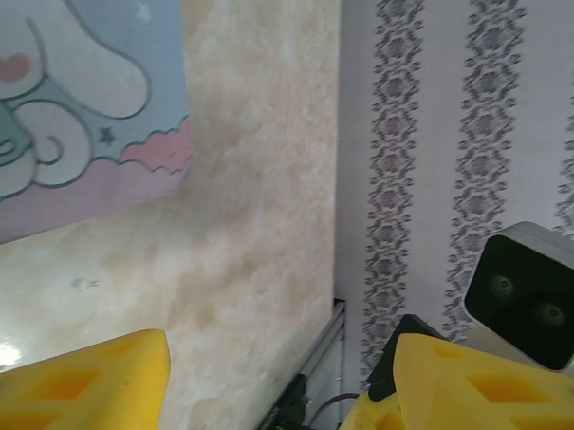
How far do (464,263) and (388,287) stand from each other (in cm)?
12.9

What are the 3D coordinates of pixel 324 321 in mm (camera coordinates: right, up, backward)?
(57, -163, -576)

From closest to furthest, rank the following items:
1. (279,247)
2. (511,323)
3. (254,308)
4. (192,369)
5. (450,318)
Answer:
1. (511,323)
2. (192,369)
3. (254,308)
4. (279,247)
5. (450,318)

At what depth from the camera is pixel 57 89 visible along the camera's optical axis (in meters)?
0.091

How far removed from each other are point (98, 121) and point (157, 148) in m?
0.025

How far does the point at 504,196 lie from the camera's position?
0.556 meters

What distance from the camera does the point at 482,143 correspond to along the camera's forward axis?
1.825 feet

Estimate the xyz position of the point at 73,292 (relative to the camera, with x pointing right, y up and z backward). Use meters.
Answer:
(-0.106, -0.039, -0.182)

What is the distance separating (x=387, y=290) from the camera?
653 millimetres

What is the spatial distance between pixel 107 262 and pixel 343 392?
2.107 ft

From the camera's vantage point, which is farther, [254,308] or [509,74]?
[509,74]

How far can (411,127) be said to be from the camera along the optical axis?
593 mm

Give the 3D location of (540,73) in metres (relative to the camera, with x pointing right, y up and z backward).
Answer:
(0.348, 0.194, -0.514)

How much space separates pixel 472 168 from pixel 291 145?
1.036 ft

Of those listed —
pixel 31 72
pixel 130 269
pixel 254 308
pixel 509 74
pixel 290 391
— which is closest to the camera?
pixel 31 72

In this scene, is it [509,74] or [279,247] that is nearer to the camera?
[279,247]

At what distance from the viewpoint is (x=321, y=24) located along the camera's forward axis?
0.465 metres

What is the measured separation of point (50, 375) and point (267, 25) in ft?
1.111

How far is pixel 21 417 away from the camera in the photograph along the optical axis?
0.191ft

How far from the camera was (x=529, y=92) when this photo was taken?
1.713 feet

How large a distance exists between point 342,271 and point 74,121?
0.615 m

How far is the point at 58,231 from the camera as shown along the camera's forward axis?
17.2 cm

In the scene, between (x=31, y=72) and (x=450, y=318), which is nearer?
(x=31, y=72)
